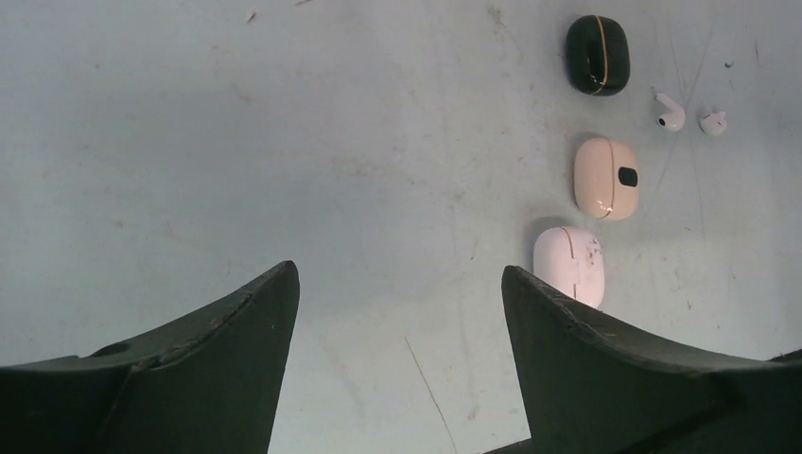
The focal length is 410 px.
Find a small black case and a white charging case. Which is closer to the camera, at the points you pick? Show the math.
Small black case: pixel (597, 49), depth ~ 26.3 cm
White charging case: pixel (566, 255), depth ~ 23.6 cm
Compare the depths: 23.6 < 26.3
Closer to the camera: white charging case
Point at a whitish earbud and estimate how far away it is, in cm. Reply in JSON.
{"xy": [714, 122], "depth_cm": 32.1}
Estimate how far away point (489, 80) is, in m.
0.257
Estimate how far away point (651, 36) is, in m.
0.318
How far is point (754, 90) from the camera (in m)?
0.360
